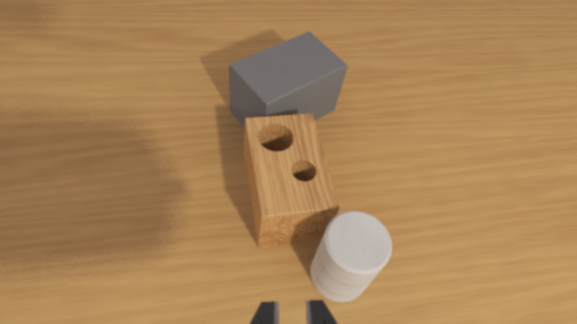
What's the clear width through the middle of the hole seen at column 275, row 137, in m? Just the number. 0.022
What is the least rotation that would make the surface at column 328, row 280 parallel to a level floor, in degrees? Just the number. 90
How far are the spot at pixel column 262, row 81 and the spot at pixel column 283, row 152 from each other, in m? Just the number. 0.054
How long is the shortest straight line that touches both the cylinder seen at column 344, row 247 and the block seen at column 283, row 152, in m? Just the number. 0.006
